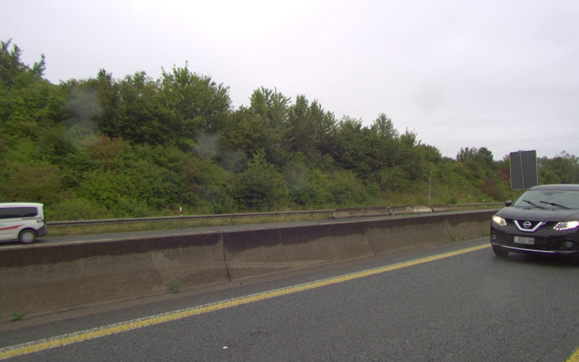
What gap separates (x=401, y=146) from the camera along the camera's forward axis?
53154 millimetres

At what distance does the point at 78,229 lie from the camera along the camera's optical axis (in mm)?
21045

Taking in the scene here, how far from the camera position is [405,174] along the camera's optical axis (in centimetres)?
5658

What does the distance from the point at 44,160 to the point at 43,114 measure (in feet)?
15.9

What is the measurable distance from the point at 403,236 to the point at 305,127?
36.4 meters

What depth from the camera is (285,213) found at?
101 feet

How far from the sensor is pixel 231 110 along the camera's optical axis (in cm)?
4080

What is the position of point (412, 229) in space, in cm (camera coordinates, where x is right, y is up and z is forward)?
(335, -128, 1023)

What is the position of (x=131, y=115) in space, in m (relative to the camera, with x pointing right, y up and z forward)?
(-13.15, 5.23, 31.13)

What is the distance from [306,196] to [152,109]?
54.4 feet

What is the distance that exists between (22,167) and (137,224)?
23.3 feet

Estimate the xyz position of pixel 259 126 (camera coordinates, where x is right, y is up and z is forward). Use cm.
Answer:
(-311, 535, 3847)

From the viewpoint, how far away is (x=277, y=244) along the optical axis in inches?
279

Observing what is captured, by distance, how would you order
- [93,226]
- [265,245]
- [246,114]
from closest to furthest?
[265,245], [93,226], [246,114]

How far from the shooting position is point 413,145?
2377 inches

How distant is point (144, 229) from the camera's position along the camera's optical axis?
74.6ft

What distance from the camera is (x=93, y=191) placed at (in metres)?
25.0

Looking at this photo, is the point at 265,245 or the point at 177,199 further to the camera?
the point at 177,199

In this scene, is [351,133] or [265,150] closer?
[265,150]

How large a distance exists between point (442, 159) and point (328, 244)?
69823mm

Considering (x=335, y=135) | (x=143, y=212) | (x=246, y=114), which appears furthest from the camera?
(x=335, y=135)

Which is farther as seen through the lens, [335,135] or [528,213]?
[335,135]

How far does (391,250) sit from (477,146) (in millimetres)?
80430
